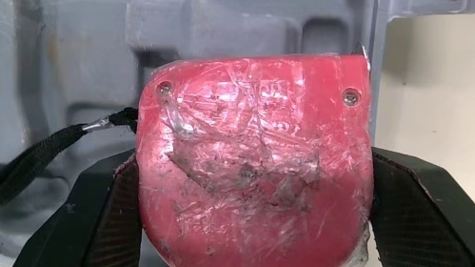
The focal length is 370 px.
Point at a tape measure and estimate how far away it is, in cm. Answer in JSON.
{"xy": [253, 175], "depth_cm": 8.4}
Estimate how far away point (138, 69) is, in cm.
11.4
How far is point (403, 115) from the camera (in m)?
0.123
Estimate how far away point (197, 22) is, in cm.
10.7
